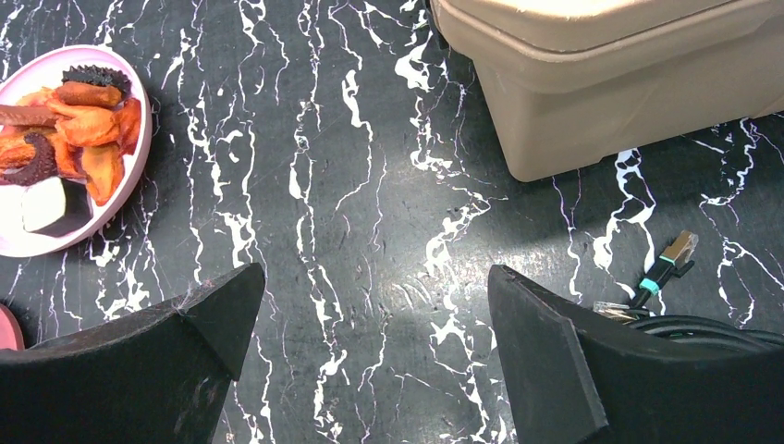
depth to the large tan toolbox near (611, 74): 4.7 inches
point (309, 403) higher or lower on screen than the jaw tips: Lower
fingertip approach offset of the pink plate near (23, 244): 5.0 inches
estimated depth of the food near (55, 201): 12.9 inches
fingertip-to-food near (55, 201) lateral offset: Left: 10.6 inches
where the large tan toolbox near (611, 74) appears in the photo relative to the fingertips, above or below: Above
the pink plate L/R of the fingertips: Left
